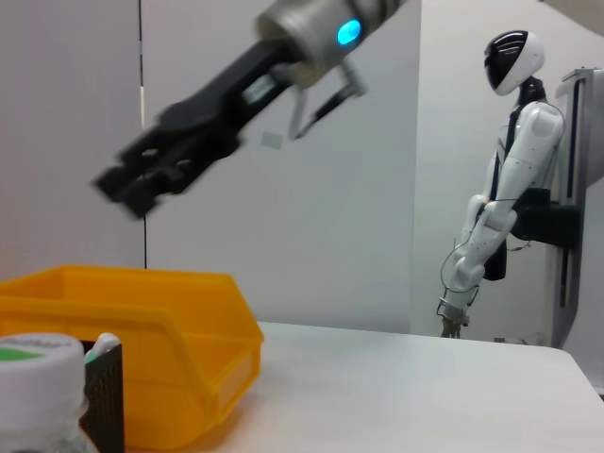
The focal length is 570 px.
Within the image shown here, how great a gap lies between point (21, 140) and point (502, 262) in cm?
173.8

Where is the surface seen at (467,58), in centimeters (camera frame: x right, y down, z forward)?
(71.6, -71.5, 241.9)

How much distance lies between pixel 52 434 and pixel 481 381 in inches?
21.46

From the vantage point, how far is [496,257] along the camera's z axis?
79.12 inches

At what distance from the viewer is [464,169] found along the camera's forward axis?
246.7cm

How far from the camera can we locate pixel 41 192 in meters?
0.654

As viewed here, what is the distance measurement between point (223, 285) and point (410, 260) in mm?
342

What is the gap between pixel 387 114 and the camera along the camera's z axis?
79.0cm

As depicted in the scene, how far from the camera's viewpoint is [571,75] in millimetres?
1939

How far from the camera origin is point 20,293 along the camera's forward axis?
0.532 m

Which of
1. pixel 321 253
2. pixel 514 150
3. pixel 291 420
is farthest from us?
pixel 514 150

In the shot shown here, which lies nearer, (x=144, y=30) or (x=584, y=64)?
(x=144, y=30)

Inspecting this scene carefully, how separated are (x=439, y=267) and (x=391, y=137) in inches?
72.62

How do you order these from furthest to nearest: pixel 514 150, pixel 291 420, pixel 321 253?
pixel 514 150 → pixel 321 253 → pixel 291 420

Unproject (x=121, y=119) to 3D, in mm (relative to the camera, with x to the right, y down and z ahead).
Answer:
(-245, -155, 813)

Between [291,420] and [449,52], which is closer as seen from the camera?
[291,420]

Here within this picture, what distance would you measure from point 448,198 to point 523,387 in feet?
6.440

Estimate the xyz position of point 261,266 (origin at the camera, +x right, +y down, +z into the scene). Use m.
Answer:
(-0.051, 0.056, 0.856)

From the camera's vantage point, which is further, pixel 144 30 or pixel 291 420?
pixel 144 30

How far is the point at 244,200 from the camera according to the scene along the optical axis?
0.848 metres

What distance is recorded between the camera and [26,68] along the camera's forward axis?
62.4 cm

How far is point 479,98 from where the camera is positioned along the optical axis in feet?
7.935

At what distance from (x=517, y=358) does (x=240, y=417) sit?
36.1cm
